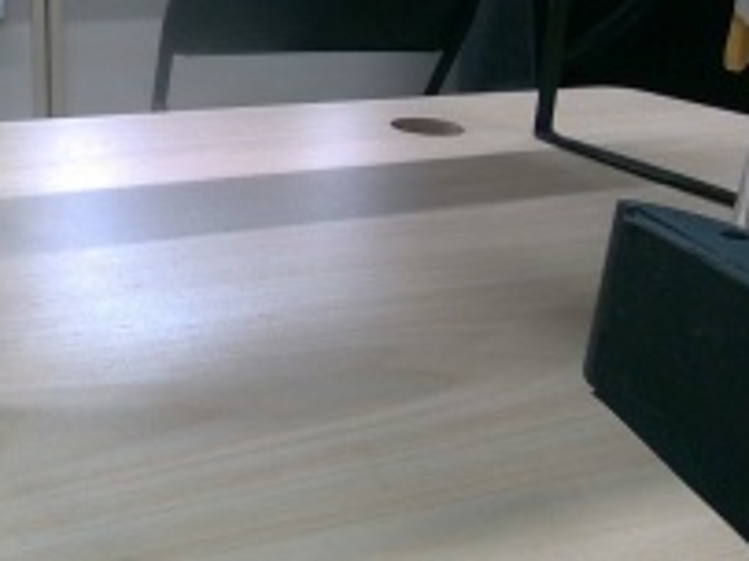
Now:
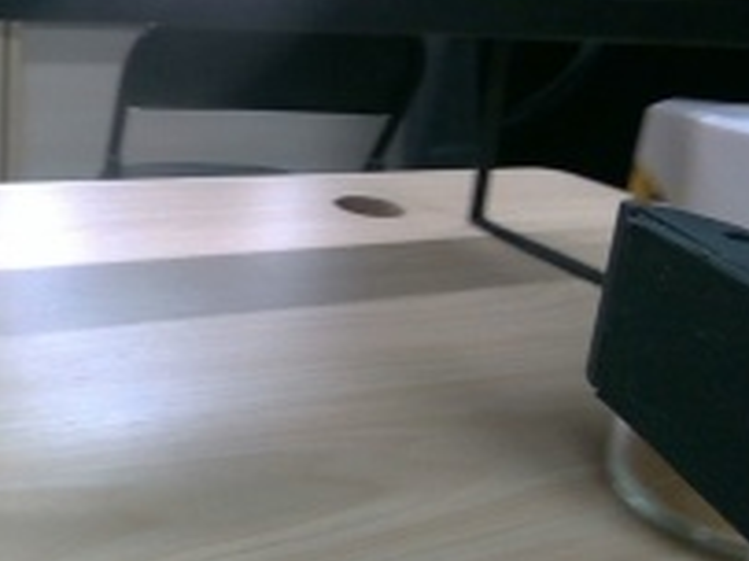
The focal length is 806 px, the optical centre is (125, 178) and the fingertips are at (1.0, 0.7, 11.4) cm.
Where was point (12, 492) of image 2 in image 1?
[67, 389]
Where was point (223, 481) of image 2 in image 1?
[285, 376]
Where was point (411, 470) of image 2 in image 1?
[486, 362]
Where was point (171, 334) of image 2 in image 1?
[226, 244]
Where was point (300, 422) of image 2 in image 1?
[365, 321]
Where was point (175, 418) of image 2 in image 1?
[233, 320]
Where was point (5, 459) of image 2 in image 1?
[59, 359]
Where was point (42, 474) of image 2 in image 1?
[97, 372]
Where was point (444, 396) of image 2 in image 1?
[517, 294]
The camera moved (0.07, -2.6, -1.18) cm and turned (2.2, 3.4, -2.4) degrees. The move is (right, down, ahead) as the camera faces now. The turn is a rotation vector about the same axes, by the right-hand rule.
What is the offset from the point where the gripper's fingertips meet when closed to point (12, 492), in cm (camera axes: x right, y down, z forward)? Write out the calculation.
Same point in image 1: (67, 389)
Lens distortion: small
With the camera's turn undone = (67, 389) rotated by (-2.2, -3.4, 2.4) degrees = (8, 420)
Disparity in y = 420 − 492 = -72 px
Pixels from centre = 420 − 178 = 242 px
Depth = (focal length × move down − pixels from centre × move ahead) / disparity = (806 × (-2.6) − 242 × (-1.18)) / (-72) = (-2095.6 − (-285.56)) / (-72) = -1810.04 / (-72) = 25.1 cm
Right of the camera = (x − centre x) × depth / focal length = (12 − 125) × 25.1 / 806 = -3.5 cm
Down from the camera = (y − centre y) × depth / focal length = (492 − 178) × 25.1 / 806 = 9.8 cm
Offset = (right, down, depth) − fingertips = (-3.5, 9.8, 25.1) − (1.0, 0.7, 11.4) = (-4.5, 9.1, 13.7) cm
Would closing now pinch that exact spot? no
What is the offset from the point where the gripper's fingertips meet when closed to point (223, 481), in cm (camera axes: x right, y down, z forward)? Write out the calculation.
Same point in image 1: (285, 376)
Lens distortion: small
With the camera's turn undone = (285, 376) rotated by (-2.2, -3.4, 2.4) degrees = (228, 413)
Disparity in y = 413 − 481 = -68 px
Pixels from centre = 413 − 178 = 235 px
Depth = (focal length × move down − pixels from centre × move ahead) / disparity = (806 × (-2.6) − 235 × (-1.18)) / (-68) = (-2095.6 − (-277.3)) / (-68) = -1818.3 / (-68) = 26.7 cm
Right of the camera = (x − centre x) × depth / focal length = (223 − 125) × 26.7 / 806 = 3.2 cm
Down from the camera = (y − centre y) × depth / focal length = (481 − 178) × 26.7 / 806 = 10.0 cm
Offset = (right, down, depth) − fingertips = (3.2, 10.0, 26.7) − (1.0, 0.7, 11.4) = (2.2, 9.3, 15.3) cm
Would closing now pinch that exact spot? no
